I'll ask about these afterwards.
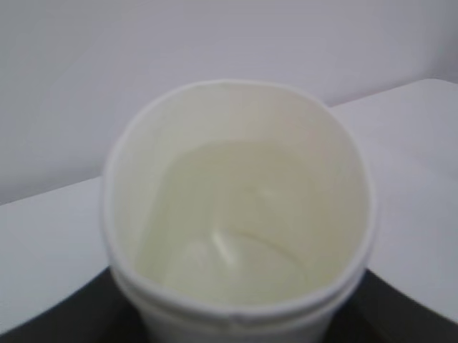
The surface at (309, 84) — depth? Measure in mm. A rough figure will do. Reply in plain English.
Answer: I'd estimate 476 mm.
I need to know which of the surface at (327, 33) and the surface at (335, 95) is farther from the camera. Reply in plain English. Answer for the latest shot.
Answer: The surface at (335, 95) lies farther out.
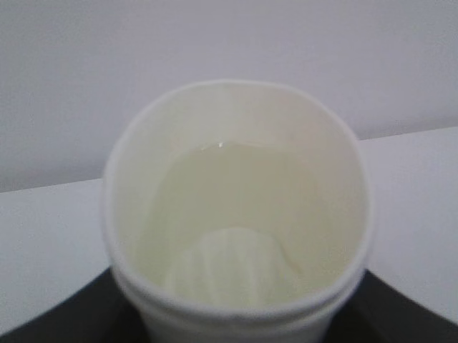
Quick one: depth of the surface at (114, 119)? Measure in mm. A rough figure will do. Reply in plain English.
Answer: 308 mm, roughly.
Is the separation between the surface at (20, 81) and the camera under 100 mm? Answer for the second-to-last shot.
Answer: no
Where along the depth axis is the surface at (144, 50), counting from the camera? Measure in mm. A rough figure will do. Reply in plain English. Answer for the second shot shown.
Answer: Somewhere near 281 mm.
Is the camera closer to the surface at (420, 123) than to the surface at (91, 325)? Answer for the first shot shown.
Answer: no
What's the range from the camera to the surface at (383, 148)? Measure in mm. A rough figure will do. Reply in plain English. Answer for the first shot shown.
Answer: Somewhere near 414 mm.
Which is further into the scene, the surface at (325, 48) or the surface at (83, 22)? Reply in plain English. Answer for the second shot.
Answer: The surface at (325, 48) is further away.
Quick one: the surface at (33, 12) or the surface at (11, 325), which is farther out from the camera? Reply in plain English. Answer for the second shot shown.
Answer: The surface at (33, 12) is the farther one.
